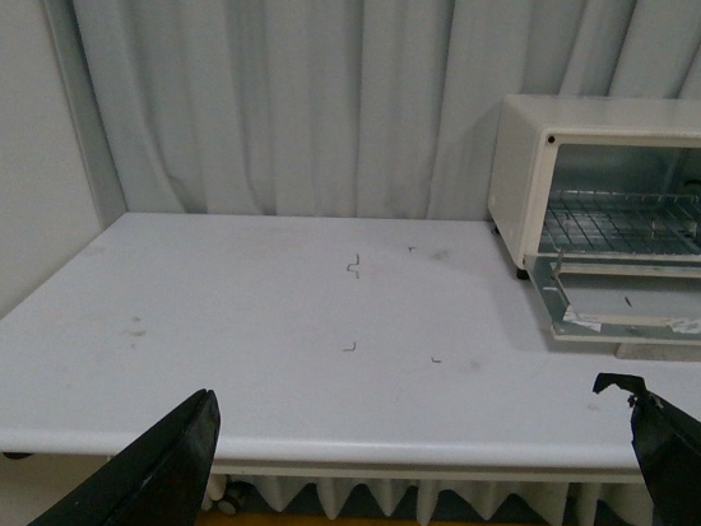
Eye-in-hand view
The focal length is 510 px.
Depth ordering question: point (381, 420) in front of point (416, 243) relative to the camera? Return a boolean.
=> true
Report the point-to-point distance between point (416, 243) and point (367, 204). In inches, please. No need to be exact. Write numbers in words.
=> four inches
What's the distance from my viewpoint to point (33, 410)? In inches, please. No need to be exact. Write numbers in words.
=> eighteen inches
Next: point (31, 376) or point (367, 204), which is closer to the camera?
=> point (31, 376)
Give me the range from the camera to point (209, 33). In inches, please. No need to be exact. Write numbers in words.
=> twenty-seven inches
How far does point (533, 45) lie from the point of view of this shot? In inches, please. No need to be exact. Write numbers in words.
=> twenty-seven inches
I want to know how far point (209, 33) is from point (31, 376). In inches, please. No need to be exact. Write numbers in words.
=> nineteen inches
